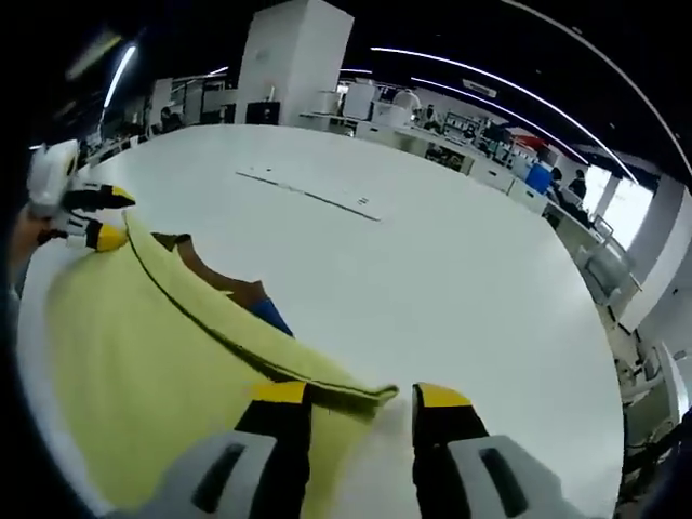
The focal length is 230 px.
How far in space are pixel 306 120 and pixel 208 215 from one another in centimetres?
270.4

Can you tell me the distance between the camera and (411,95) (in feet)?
9.964

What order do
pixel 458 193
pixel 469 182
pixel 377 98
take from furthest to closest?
pixel 377 98 → pixel 469 182 → pixel 458 193

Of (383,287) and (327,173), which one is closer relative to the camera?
(383,287)

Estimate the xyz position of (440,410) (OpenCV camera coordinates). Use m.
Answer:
(0.034, 0.054, 0.077)

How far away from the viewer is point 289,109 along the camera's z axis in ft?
6.440

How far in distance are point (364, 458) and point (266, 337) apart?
0.300ft

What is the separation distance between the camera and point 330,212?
283mm

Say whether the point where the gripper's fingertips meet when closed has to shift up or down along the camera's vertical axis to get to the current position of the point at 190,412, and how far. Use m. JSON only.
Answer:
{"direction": "down", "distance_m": 0.021}

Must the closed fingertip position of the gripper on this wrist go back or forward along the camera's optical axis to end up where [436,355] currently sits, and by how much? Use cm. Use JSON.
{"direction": "forward", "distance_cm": 2.5}

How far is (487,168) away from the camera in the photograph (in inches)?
64.32

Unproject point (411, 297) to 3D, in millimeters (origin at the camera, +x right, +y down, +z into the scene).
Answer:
(47, 18, 193)

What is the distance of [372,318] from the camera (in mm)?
170

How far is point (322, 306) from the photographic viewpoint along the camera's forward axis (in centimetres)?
16.9

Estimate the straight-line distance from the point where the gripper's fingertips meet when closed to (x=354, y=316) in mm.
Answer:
50

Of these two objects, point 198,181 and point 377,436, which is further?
point 198,181

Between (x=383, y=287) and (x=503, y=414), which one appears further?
(x=383, y=287)

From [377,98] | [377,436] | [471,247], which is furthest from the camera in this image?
[377,98]

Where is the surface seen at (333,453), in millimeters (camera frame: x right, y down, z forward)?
(-13, 93, 94)

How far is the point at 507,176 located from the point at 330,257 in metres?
2.135

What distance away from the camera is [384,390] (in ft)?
0.389

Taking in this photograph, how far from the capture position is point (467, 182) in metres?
0.611

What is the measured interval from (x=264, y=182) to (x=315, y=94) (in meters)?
2.363

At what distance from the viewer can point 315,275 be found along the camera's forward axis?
192 millimetres

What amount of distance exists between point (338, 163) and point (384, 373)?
1.488 feet

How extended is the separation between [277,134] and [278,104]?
1.867 metres

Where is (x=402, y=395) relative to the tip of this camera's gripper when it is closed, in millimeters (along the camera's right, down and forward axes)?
(17, 18, -1)
